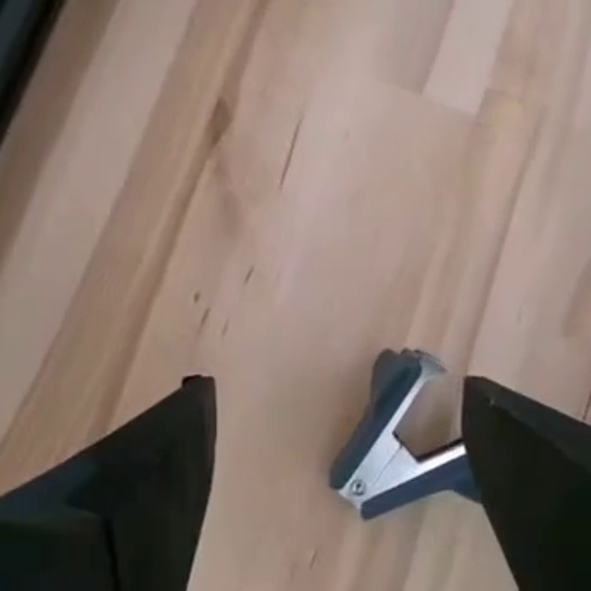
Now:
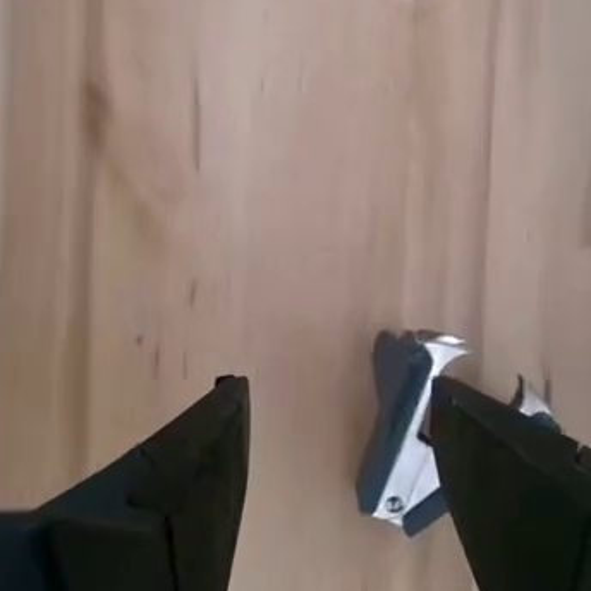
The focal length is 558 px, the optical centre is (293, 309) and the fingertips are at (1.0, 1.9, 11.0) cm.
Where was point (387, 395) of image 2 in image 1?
[374, 399]
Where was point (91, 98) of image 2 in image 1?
[219, 111]
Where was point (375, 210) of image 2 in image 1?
[406, 257]
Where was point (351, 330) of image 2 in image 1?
[363, 344]
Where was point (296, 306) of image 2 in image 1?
[325, 311]
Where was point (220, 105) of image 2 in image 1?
[312, 143]
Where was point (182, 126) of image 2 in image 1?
[281, 149]
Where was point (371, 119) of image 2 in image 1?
[421, 188]
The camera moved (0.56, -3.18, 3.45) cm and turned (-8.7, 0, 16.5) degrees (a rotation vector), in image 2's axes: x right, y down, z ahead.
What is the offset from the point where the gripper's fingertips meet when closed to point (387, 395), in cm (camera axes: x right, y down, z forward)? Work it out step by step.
In image 1: (374, 399)
Lens distortion: small
With the camera's turn undone = (374, 399) rotated by (8.7, 0, -16.5) degrees = (383, 288)
Shift in y = 288 - 395 = -107 px
Pixels from centre = 288 - 309 = -21 px
Depth = (focal length × move down - pixels from centre × move ahead) / shift = (558 × (-3.18) - (-21) × 3.45) / (-107) = (-1774.44 - (-72.45)) / (-107) = -1701.99 / (-107) = 15.9 cm
Right of the camera = (x - centre x) × depth / focal length = (387 - 293) × 15.9 / 558 = 2.7 cm
Down from the camera = (y - centre y) × depth / focal length = (395 - 309) × 15.9 / 558 = 2.5 cm
From the fingertips = (right, down, depth) - fingertips = (2.7, 2.5, 15.9) - (1.0, 1.9, 11.0) = (1.7, 0.6, 4.9) cm
If I closed now, would that point be between the fingertips? no
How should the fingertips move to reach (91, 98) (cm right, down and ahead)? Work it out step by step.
In image 1: (219, 111)
Lens distortion: small
With the camera's turn undone = (219, 111) rotated by (8.7, 0, -16.5) degrees = (145, 43)
Shift in y = 43 - 98 = -55 px
Pixels from centre = 43 - 309 = -266 px
Depth = (focal length × move down - pixels from centre × move ahead) / shift = (558 × (-3.18) - (-266) × 3.45) / (-55) = (-1774.44 - (-917.7)) / (-55) = -856.74 / (-55) = 15.6 cm
Right of the camera = (x - centre x) × depth / focal length = (91 - 293) × 15.6 / 558 = -5.6 cm
Down from the camera = (y - centre y) × depth / focal length = (98 - 309) × 15.6 / 558 = -5.9 cm
From the fingertips = (right, down, depth) - fingertips = (-5.6, -5.9, 15.6) - (1.0, 1.9, 11.0) = (-6.6, -7.8, 4.6) cm
If I closed now, would that point be between the fingertips? no
